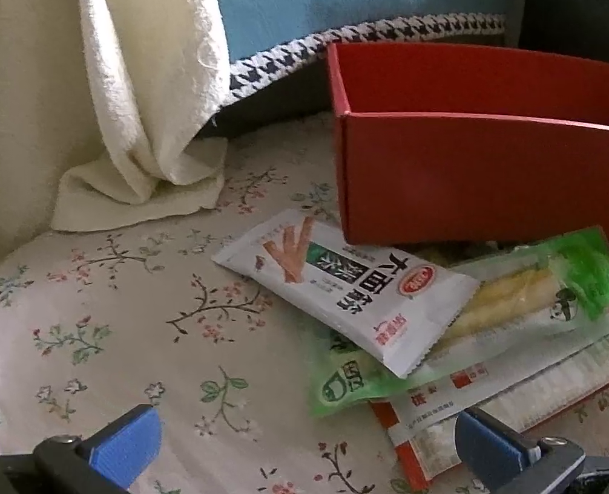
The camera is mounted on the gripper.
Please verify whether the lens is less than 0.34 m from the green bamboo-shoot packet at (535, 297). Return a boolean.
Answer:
True
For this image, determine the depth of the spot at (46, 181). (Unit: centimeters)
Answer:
The spot at (46, 181) sits about 28.2 cm away.
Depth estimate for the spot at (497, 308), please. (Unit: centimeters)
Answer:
Around 18.8 cm.
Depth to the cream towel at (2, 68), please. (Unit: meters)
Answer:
Around 0.213 m.
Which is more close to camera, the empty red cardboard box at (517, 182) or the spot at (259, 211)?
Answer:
I'd say the empty red cardboard box at (517, 182).
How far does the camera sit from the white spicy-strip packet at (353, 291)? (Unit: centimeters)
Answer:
Approximately 21.2 cm.
